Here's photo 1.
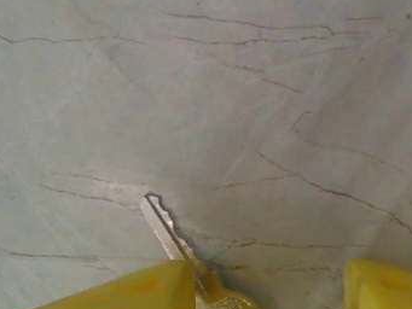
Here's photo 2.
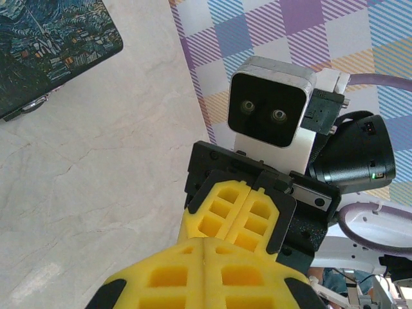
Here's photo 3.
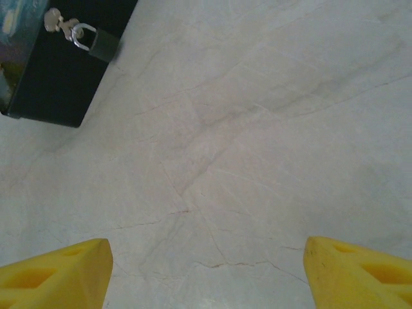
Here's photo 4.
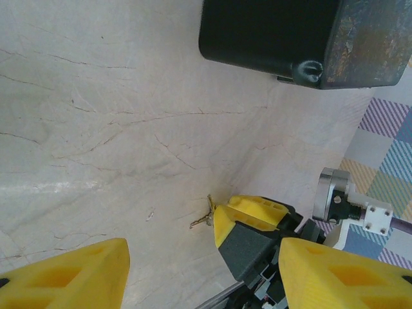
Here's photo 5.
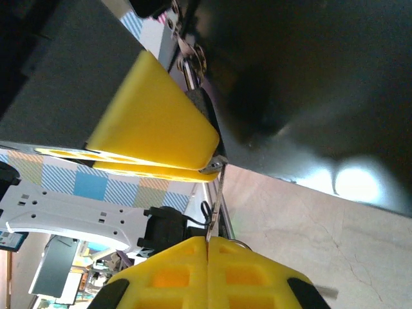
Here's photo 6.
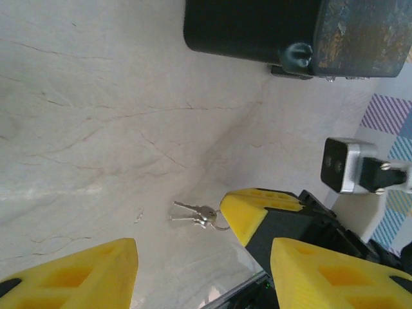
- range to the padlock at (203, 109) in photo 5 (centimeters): 9.2
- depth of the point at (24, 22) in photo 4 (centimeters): 10.2
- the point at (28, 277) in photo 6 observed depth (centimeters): 6.4
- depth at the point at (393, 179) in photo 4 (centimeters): 63.6
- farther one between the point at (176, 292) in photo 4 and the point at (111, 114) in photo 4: point at (176, 292) in photo 4
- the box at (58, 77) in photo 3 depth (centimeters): 29.3
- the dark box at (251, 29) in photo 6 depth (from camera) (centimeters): 12.5
